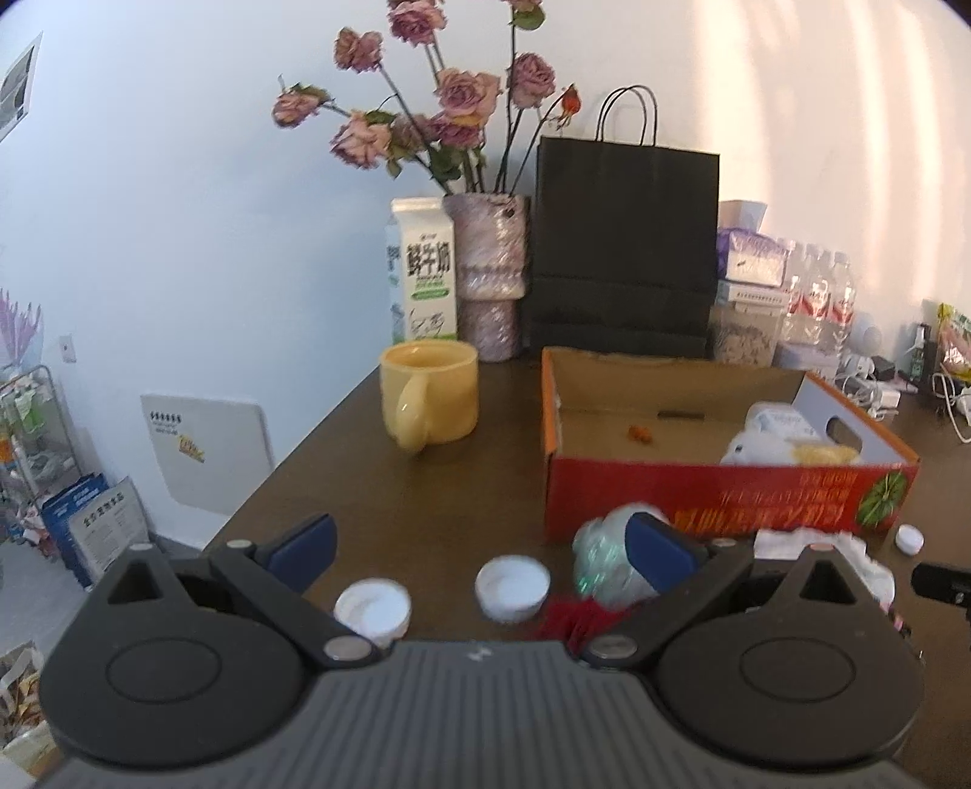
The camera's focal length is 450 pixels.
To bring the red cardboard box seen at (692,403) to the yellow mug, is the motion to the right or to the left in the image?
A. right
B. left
B.
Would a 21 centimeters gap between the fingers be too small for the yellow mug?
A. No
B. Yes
A.
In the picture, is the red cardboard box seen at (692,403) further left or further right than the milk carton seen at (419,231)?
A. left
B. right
B.
